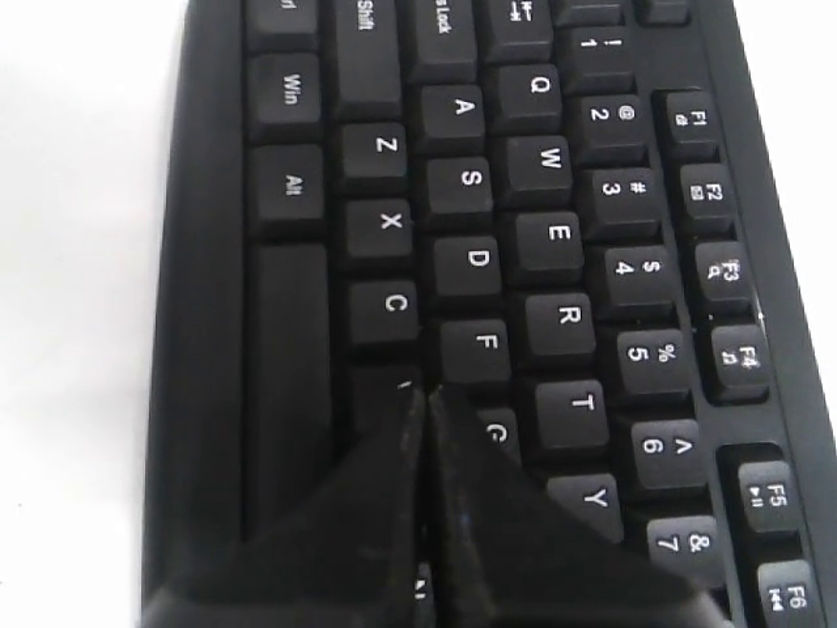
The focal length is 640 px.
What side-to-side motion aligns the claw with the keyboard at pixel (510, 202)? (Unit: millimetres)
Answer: right by 20 millimetres
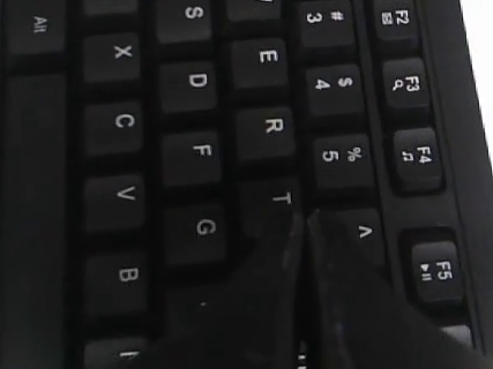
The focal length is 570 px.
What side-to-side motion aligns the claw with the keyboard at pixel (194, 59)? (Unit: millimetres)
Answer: left by 28 millimetres
